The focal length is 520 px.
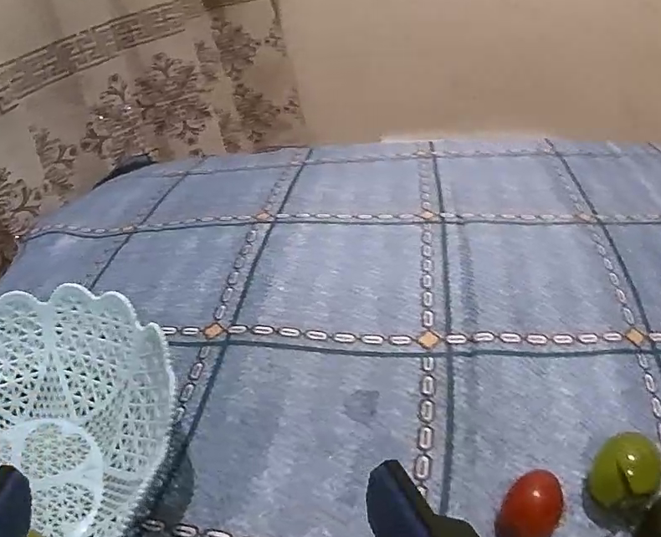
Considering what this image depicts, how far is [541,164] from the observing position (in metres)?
0.45

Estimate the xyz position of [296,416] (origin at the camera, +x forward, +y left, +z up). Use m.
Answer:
(0.249, 0.016, -0.073)

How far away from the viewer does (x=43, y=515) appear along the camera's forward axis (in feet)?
0.66

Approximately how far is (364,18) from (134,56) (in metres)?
0.57

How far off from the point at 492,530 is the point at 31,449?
9.47 inches

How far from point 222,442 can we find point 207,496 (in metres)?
0.03

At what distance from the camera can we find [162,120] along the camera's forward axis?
0.71 metres

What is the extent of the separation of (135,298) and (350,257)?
15.3cm

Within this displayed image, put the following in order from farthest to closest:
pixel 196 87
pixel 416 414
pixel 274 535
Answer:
pixel 196 87 > pixel 416 414 > pixel 274 535

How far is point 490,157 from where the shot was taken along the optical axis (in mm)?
471

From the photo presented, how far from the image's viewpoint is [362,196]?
1.395ft

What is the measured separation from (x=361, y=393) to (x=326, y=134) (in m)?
1.01

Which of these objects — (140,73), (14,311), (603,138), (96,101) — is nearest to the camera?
(14,311)

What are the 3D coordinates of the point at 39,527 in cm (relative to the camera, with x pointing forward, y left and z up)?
(19.5, 13.5, -12.5)

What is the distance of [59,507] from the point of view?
20.5 cm

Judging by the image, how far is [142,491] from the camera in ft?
0.51

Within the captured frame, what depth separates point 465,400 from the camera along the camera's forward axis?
0.811ft

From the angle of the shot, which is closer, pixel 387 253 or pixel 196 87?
pixel 387 253

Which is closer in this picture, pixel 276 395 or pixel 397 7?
pixel 276 395

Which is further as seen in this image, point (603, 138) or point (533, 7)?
point (603, 138)

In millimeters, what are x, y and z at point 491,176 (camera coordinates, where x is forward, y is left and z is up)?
(437, -145, 83)

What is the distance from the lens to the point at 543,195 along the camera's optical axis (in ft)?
1.31

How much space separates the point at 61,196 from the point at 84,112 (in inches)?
5.29
